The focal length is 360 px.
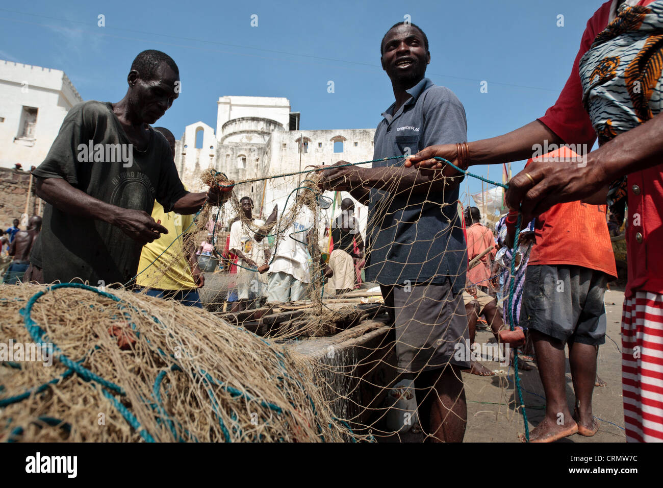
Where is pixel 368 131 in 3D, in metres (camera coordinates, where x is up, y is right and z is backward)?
(8.99, 2.96, -28.73)

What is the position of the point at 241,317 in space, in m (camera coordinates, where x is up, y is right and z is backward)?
(-0.62, -0.76, -3.02)

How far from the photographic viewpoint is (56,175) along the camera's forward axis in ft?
6.82

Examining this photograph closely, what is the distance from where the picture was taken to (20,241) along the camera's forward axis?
8461mm

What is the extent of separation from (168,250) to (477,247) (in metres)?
5.05

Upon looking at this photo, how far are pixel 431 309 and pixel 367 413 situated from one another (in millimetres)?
963

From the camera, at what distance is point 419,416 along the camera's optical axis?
2307 mm

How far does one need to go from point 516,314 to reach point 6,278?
25.2 feet

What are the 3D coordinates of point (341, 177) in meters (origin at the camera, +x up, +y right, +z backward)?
(0.45, 0.07, -2.45)

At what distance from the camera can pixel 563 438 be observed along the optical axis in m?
2.83

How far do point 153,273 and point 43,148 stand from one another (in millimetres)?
34618

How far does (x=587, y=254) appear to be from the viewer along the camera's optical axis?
2850 mm

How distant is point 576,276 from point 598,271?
0.63ft

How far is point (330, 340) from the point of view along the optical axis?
2.34m

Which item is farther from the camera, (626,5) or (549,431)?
(549,431)

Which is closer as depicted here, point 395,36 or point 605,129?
point 605,129

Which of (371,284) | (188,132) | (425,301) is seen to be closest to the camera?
(425,301)

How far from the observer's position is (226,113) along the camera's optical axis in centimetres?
4188

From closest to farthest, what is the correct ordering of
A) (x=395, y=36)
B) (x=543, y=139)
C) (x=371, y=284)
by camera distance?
(x=543, y=139), (x=395, y=36), (x=371, y=284)

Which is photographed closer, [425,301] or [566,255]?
[425,301]

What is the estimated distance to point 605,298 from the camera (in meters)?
10.2

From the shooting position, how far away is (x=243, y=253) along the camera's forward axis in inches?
222
